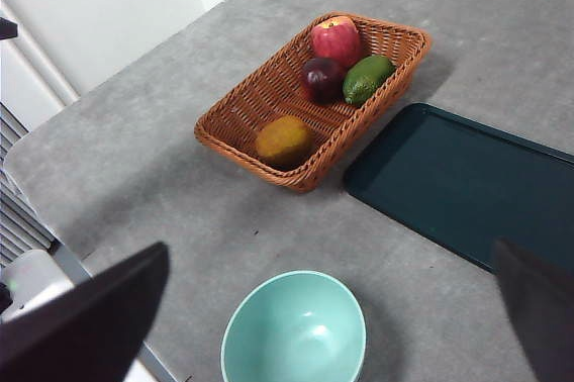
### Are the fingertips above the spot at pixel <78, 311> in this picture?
Yes.

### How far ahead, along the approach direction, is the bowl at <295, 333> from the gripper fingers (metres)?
Looking down the gripper's axis, the fingertips are behind the bowl at <295, 333> by 0.223 m.

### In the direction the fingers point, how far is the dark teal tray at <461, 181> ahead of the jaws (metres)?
Along where the gripper points, the separation between its tips and the dark teal tray at <461, 181> is 0.345 m.

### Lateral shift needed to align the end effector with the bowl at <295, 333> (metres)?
Centering the tool tip on the bowl at <295, 333> calls for a sideways translation of 0.033 m left.

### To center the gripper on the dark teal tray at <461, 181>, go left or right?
Measured against the claw, the dark teal tray at <461, 181> lies right.

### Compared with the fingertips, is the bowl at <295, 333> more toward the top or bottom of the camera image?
The bowl at <295, 333> is closer to the bottom edge than the fingertips.

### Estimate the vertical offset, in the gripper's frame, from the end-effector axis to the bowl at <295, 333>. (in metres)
The vertical component of the bowl at <295, 333>'s offset from the gripper axis, in the wrist image, is 0.240 m down.

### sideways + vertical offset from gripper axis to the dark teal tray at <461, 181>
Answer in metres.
In the end effector's frame, pointing the fingers straight at the dark teal tray at <461, 181> calls for a shift of 0.141 m right and 0.145 m down.

